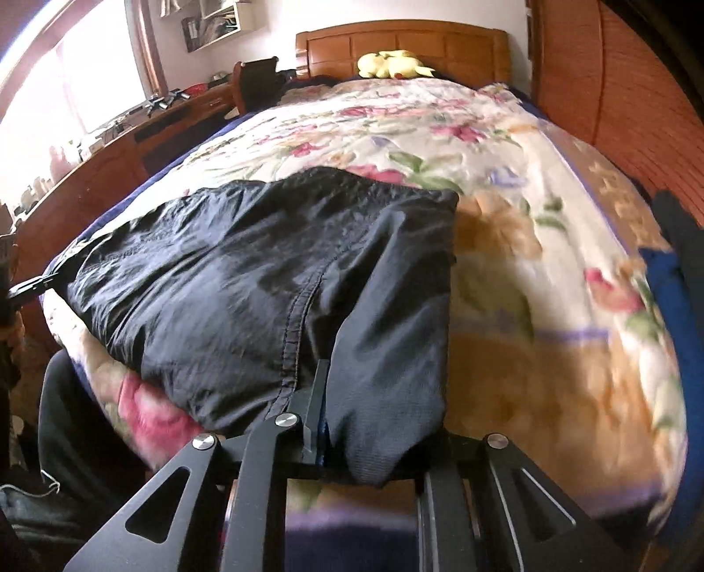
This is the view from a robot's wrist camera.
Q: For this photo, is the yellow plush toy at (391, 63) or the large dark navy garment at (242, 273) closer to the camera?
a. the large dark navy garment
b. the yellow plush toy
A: a
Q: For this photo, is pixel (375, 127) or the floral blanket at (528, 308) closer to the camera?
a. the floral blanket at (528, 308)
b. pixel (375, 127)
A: a
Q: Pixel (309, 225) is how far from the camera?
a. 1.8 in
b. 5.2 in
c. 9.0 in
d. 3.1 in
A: c
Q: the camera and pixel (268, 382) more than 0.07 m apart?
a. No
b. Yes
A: b
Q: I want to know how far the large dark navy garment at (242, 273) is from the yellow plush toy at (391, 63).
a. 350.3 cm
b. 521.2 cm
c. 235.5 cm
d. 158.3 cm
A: d
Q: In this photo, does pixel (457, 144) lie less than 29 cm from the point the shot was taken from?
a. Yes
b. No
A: b
